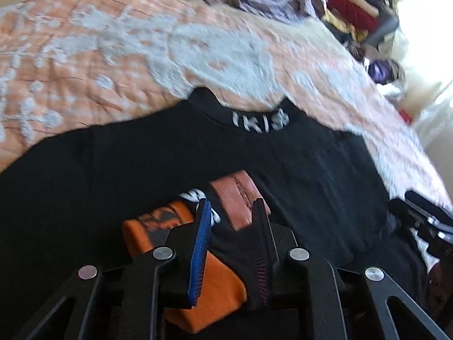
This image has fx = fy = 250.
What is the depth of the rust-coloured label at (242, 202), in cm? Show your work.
Physical size ~ 4.3 cm
Opposite edges: (228, 176), (251, 220)
Apparent size = sqrt((251 - 228)**2 + (220 - 176)**2) = 50 px
Distance from the camera = focal length * physical size / apparent size = 250 * 4.3 / 50 = 21.5 cm
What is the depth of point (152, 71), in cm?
27.9
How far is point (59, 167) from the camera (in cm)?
14.7
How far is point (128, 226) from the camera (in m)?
0.146
